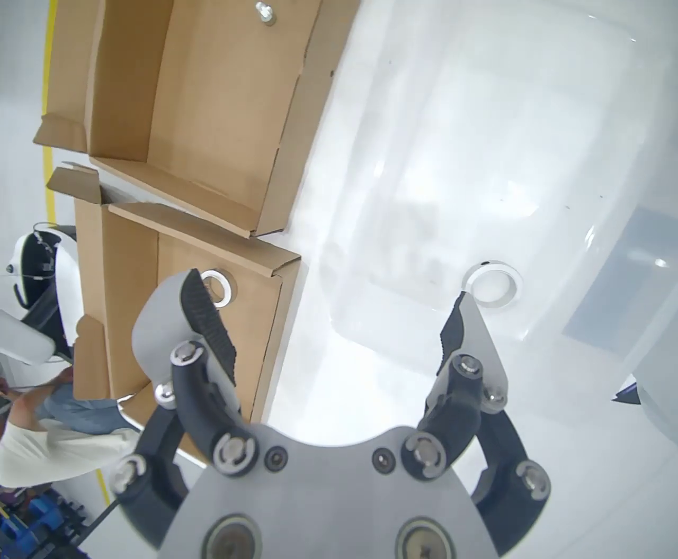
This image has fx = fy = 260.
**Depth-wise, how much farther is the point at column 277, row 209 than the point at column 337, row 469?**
~18.6 cm.

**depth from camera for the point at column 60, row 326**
~112.1 cm.

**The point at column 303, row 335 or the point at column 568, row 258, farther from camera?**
The point at column 303, row 335.

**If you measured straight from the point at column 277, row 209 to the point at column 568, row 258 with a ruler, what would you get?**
~26.9 cm.

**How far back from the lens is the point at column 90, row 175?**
~28.5 cm.

